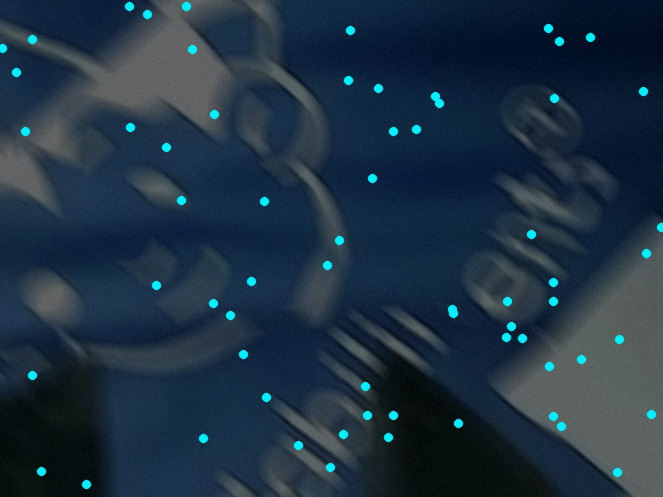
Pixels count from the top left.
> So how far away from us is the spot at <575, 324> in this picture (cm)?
23.3 cm
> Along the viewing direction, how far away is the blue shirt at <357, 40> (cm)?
22.7 cm
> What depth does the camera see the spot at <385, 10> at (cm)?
22.5 cm
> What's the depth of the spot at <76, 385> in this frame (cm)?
12.4 cm
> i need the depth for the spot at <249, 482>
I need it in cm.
24.9 cm
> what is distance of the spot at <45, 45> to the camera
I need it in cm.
22.5 cm
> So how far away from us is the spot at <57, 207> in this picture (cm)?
22.5 cm
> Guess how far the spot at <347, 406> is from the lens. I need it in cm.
24.6 cm
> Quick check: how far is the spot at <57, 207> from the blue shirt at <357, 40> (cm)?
7.4 cm
